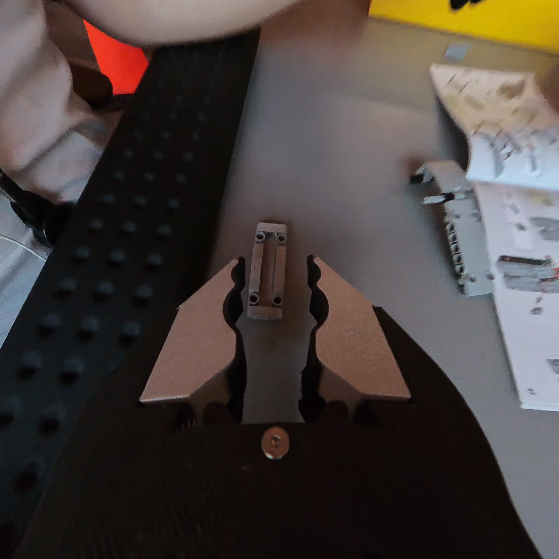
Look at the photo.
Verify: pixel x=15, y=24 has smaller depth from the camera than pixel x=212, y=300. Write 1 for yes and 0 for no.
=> 0
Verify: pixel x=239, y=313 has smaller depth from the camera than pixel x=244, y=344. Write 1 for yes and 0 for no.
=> 1
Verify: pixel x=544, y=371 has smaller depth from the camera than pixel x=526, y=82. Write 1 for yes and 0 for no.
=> 1
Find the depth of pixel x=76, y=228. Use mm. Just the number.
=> 153
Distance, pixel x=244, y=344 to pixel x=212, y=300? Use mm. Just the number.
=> 65
